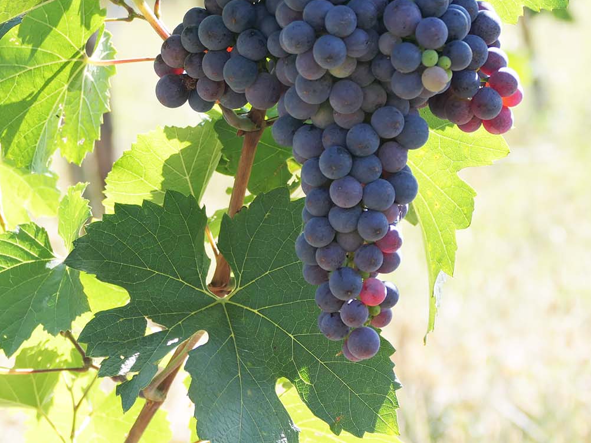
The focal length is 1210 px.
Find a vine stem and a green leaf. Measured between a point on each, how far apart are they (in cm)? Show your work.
Vine stem: pixel (237, 198), depth ≈ 51.7 cm
Green leaf: pixel (446, 193), depth ≈ 49.8 cm
Gap across the image ≈ 8.6 cm
Depth gap = 51.7 − 49.8 = 1.9 cm
Total distance = √(gap across the image² + depth gap²) = √(8.6² + 1.9²) = 8.8 cm
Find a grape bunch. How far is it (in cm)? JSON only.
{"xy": [223, 48], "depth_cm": 45.2}
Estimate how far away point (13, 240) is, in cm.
52.4
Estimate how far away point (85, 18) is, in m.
0.529
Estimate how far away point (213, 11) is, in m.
0.464
